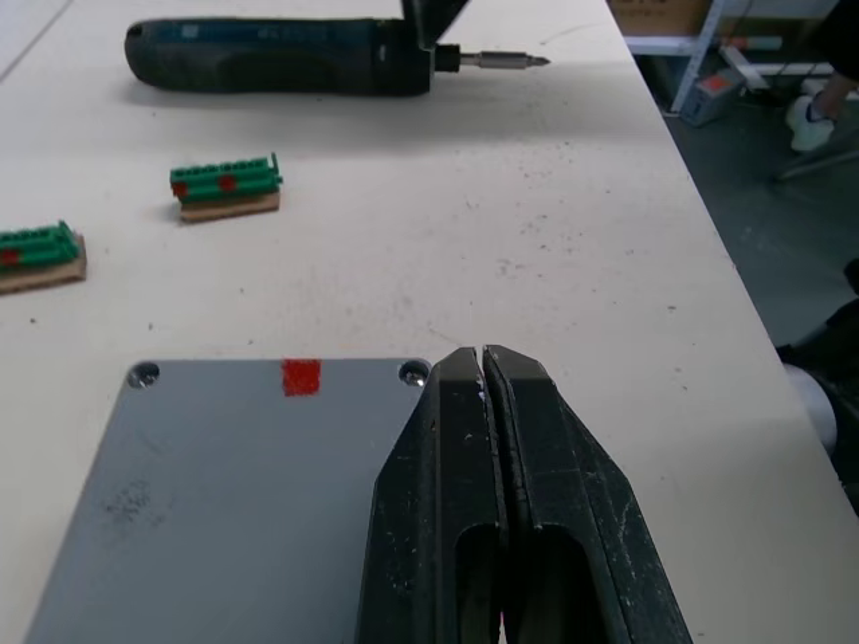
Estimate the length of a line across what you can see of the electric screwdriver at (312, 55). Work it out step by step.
Physical span ≈ 24.5 cm
Opposite edges: (125, 52), (547, 60)
Span in the image = √((547 - 125)² + (60 - 52)²) = 422 px
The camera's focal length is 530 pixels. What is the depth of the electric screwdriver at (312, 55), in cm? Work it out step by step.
Depth = focal length · physical span / span in the image = 530 · 24.5 / 422 = 30.8 cm
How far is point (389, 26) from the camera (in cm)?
28.2
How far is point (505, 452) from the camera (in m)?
0.068
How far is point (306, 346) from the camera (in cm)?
19.9
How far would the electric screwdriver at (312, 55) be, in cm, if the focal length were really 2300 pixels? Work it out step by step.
Depth = focal length · physical span / span in the image = 2300 · 24.5 / 422 = 133.5 cm
